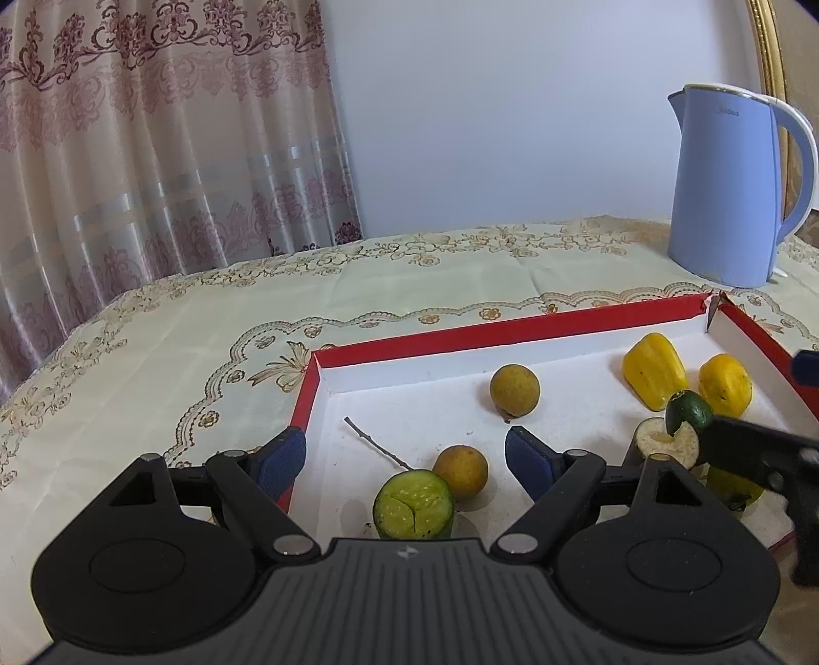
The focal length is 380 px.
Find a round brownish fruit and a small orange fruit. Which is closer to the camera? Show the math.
Round brownish fruit: at (514, 391), depth: about 20.0 cm
Small orange fruit: at (460, 470), depth: about 16.0 cm
Compare the depths: 16.0 < 20.0
Answer: small orange fruit
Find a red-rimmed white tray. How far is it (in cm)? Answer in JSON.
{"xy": [460, 335], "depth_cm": 24.3}
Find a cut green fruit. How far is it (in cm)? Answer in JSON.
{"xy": [413, 506], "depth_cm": 13.9}
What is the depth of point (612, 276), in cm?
35.3
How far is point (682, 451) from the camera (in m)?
0.132
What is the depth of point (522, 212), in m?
1.044
